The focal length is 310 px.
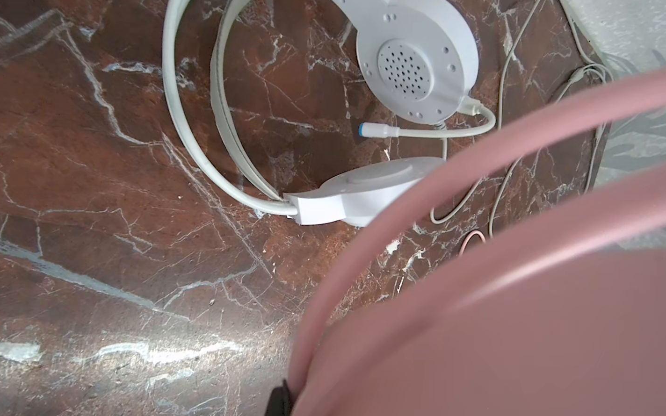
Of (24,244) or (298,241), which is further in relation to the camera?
(298,241)

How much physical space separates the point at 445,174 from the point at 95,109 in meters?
0.212

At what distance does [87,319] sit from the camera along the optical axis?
0.624 feet

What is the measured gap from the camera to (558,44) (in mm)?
533

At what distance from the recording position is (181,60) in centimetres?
20.8

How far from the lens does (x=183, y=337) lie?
233mm

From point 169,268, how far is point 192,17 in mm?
165

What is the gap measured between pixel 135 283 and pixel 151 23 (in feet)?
0.536

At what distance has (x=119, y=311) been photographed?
0.202m

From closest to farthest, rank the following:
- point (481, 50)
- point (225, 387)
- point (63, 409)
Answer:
point (63, 409) → point (225, 387) → point (481, 50)

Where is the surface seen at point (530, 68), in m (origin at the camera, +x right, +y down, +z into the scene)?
(0.271, -0.181, 0.492)

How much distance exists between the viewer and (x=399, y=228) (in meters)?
0.068

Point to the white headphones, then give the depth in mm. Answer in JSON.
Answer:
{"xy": [414, 52], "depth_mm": 247}

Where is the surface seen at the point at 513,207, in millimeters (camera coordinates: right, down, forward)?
(275, 2, 531)

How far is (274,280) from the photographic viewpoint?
0.279 metres

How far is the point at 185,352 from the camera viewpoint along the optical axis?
0.235 metres

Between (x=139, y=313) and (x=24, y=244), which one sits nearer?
(x=24, y=244)

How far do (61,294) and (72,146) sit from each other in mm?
89
